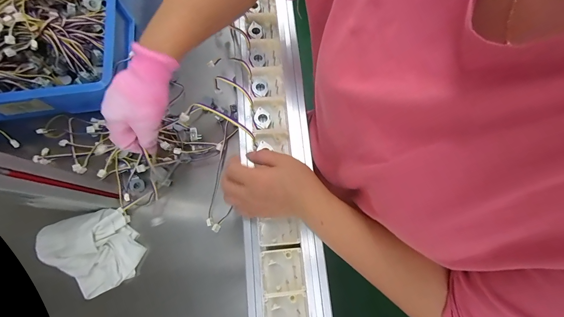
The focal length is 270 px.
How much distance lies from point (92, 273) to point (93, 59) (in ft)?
1.32

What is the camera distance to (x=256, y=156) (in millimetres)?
328

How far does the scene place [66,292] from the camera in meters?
0.61

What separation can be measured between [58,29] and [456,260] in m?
0.68

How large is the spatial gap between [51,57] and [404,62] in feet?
2.16

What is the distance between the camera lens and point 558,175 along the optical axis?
0.447 ft

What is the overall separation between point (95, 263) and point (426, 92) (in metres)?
0.55

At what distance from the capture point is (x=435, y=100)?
0.18m

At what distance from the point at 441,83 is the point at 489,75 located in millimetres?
26

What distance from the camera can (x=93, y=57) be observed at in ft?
1.72

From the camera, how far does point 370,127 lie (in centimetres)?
22.9

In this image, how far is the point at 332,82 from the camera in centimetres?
26.7

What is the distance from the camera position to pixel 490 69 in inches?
6.27

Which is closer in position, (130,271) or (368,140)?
(368,140)

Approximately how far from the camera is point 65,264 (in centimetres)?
44.0

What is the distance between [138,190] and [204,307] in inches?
14.25

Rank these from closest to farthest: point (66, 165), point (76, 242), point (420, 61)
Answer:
point (420, 61) < point (76, 242) < point (66, 165)

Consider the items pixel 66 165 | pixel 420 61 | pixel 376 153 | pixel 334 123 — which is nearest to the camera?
pixel 420 61

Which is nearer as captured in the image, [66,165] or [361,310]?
[66,165]

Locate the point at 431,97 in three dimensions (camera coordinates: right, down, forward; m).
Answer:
(0.105, -0.043, 0.186)

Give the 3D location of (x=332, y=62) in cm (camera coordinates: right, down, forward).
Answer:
(4.9, -9.3, 25.8)

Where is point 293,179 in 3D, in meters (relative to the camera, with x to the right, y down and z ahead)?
(0.013, 0.024, 0.297)

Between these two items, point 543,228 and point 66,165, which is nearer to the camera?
point 543,228
